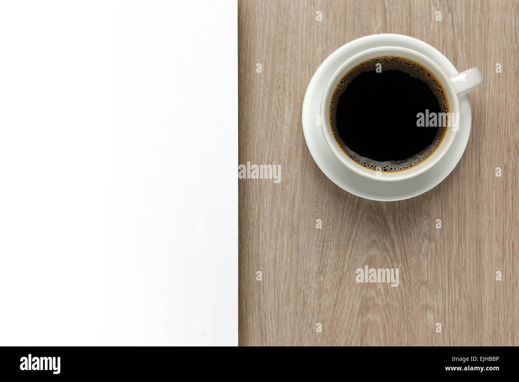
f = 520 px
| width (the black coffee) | 100 mm. |
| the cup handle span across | 17 mm. |
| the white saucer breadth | 146 mm. |
